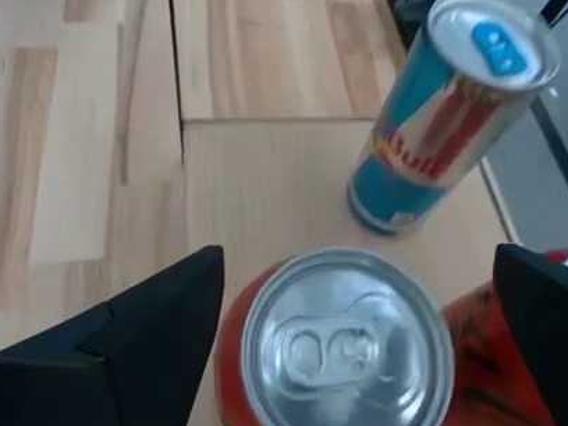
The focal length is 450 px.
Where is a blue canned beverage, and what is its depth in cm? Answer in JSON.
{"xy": [485, 56], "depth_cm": 16.4}
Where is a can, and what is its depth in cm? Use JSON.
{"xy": [343, 352], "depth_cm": 10.9}
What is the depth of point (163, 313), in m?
0.072
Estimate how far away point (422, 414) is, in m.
0.107
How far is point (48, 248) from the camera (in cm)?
26.9
